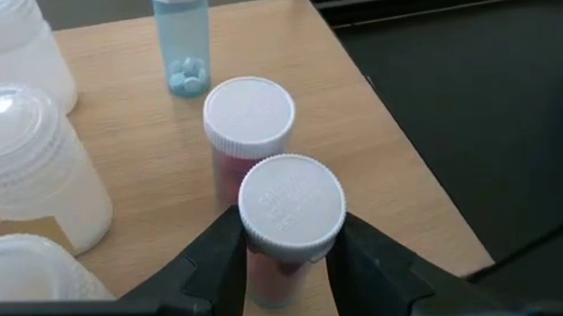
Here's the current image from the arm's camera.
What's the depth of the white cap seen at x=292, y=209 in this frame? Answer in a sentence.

It's roughly 8.9 cm from the lens.

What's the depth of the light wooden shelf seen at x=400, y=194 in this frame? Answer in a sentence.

It's roughly 17.2 cm from the lens.

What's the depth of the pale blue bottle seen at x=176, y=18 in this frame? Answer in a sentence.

It's roughly 15.2 cm from the lens.

